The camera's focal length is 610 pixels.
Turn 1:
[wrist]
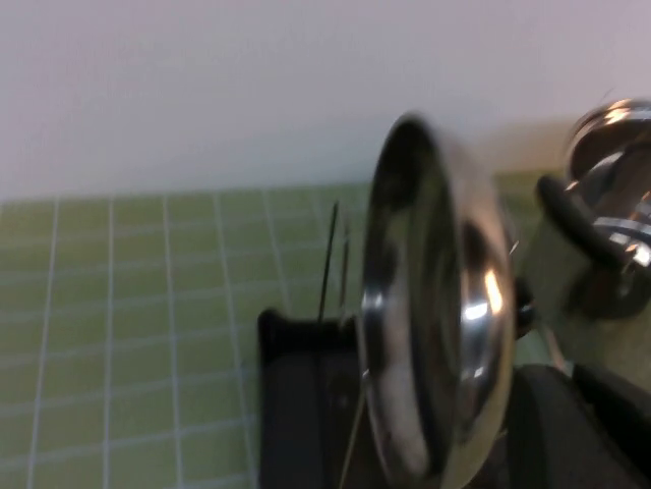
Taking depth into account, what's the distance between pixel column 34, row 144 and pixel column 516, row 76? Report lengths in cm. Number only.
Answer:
45.3
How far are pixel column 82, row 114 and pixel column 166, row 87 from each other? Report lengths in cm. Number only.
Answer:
7.8
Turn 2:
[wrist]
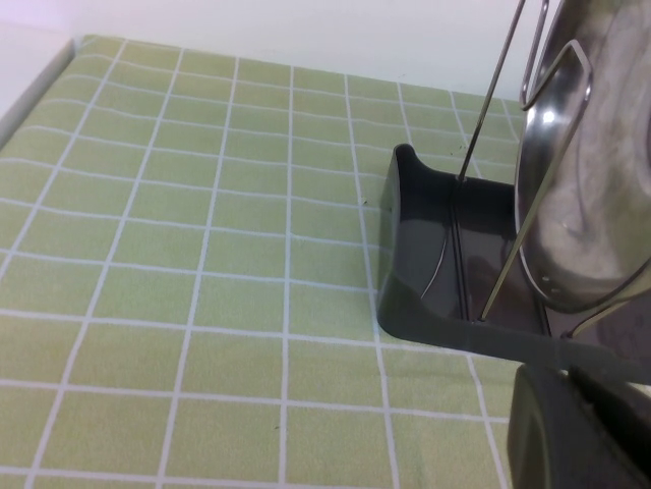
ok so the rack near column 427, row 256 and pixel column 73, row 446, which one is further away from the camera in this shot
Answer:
rack near column 427, row 256
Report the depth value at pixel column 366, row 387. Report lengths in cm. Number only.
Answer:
30.3
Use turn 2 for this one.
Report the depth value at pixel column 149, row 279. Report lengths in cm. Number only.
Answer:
33.5
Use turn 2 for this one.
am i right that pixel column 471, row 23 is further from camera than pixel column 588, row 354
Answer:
Yes.
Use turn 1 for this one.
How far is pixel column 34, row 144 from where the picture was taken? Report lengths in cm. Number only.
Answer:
55.7
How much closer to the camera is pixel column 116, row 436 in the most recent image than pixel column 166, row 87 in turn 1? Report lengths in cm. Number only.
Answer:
27.6
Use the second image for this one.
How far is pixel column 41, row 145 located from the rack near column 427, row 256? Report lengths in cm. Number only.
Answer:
26.7
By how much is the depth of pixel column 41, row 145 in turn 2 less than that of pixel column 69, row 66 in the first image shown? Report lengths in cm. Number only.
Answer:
9.4
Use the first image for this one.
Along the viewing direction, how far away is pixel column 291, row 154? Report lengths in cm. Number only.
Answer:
61.7
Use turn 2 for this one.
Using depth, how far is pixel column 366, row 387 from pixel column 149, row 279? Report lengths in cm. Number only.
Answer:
13.1
